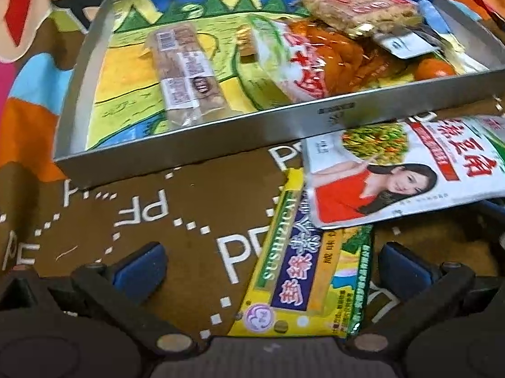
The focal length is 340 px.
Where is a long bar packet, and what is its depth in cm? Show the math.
Position in the image: (185, 72)
Opposite edges: (159, 81), (212, 67)
Apparent span = √((212 − 159)² + (81 − 67)²) = 55 px
True span ≈ 3.8 cm
Depth = focal length × true span / apparent span = 340 × 3.8 / 55 = 23.5 cm
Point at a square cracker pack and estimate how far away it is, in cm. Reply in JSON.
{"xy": [361, 4], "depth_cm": 24.6}
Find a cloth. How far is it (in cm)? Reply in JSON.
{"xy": [44, 212], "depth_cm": 18.9}
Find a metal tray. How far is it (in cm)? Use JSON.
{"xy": [294, 121], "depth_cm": 20.0}
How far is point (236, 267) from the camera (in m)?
0.15
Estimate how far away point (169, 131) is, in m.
0.19
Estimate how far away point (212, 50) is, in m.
0.29
